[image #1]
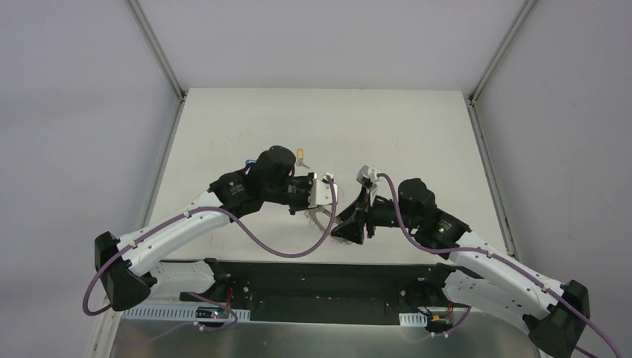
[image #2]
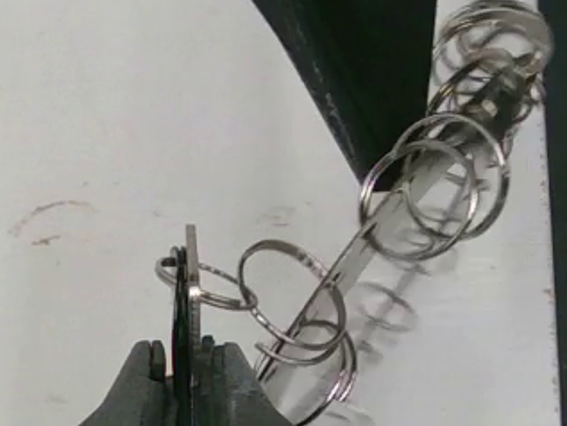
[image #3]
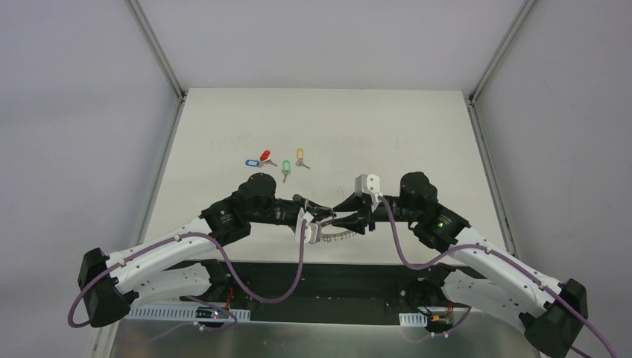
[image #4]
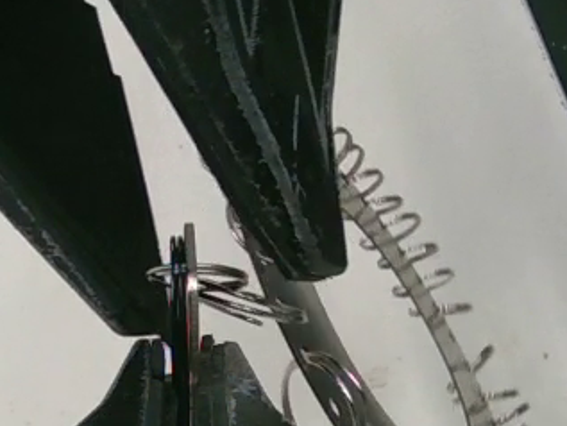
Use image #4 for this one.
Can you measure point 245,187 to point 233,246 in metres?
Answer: 0.304
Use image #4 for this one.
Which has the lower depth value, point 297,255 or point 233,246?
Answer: point 297,255
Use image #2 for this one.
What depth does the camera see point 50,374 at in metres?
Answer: 0.370
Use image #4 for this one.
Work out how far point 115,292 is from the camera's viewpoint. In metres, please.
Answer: 0.136
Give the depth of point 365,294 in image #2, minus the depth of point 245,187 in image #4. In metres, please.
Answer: 0.229
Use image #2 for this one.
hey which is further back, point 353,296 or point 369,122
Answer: point 353,296
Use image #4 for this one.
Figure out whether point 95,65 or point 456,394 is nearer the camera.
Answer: point 95,65
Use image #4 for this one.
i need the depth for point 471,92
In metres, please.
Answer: 0.372
